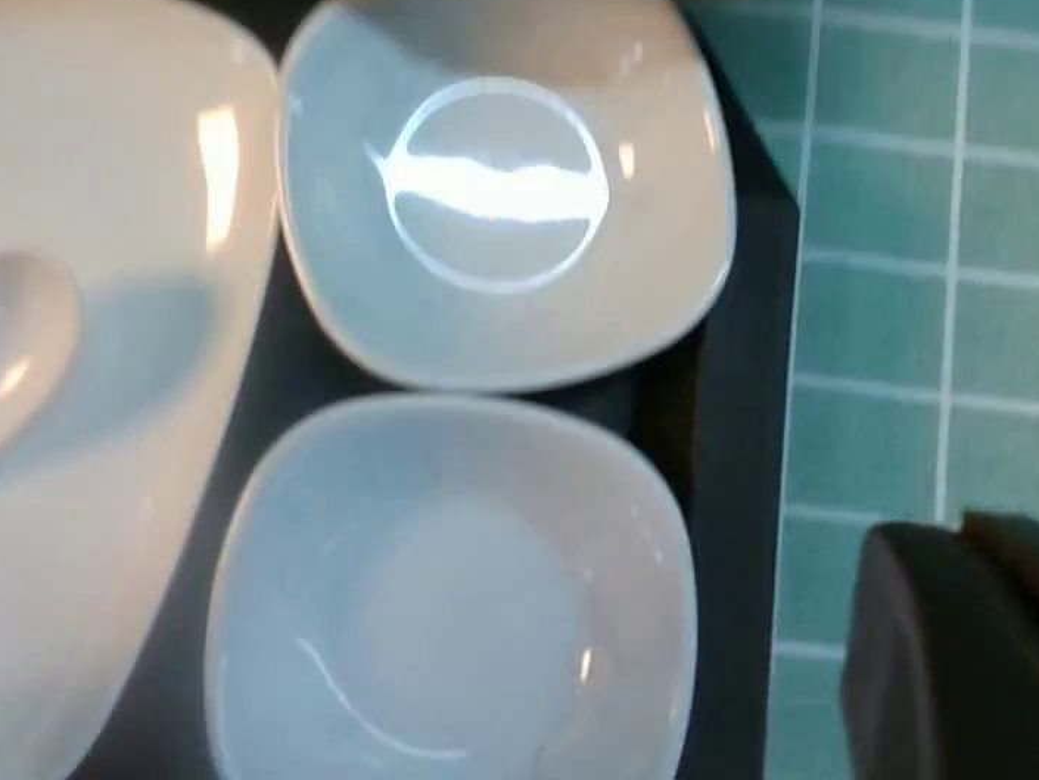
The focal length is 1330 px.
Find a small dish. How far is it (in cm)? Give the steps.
Position in the image: (451, 627)
Opposite edges: (214, 587), (694, 587)
Size in pixels = 694 - 214 = 480 px
Real size ≈ 13.0 cm
Distance from the camera = focal length * real size / size in pixels = 1330 * 13.0 / 480 = 36.0 cm
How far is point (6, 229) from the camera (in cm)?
38.7
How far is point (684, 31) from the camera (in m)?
0.381
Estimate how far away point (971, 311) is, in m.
0.412
